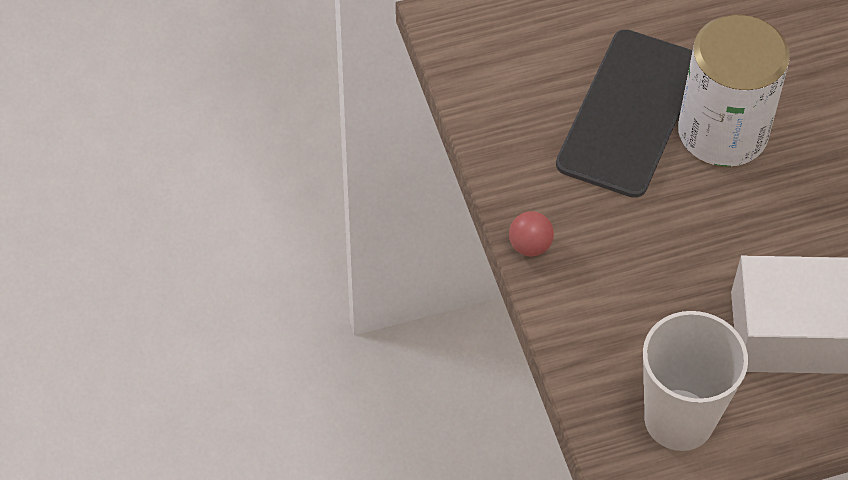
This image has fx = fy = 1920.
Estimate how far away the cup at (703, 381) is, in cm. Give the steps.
Actual size ≈ 6.8 cm
Edges: (644, 381), (742, 381)
Apparent size = 742 - 644 = 98 px
Depth = focal length · actual size / apparent size = 1920 · 6.8 / 98 = 133.2 cm
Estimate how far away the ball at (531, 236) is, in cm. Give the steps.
Actual size ≈ 3.4 cm
Edges: (531, 211), (531, 255)
Apparent size = 255 - 211 = 44 px
Depth = focal length · actual size / apparent size = 1920 · 3.4 / 44 = 148.4 cm
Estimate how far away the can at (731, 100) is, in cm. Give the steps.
Actual size ≈ 12.5 cm
Edges: (719, 165), (748, 16)
Apparent size = √((748 - 719)² + (165 - 16)²) = 152 px
Depth = focal length · actual size / apparent size = 1920 · 12.5 / 152 = 157.9 cm
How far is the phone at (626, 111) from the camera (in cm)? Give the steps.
Actual size ≈ 7.7 cm
Edges: (586, 94), (671, 131)
Apparent size = √((671 - 586)² + (131 - 94)²) = 93 px
Depth = focal length · actual size / apparent size = 1920 · 7.7 / 93 = 159.0 cm
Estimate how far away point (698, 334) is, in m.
1.385
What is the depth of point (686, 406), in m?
1.339
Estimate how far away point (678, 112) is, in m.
1.577
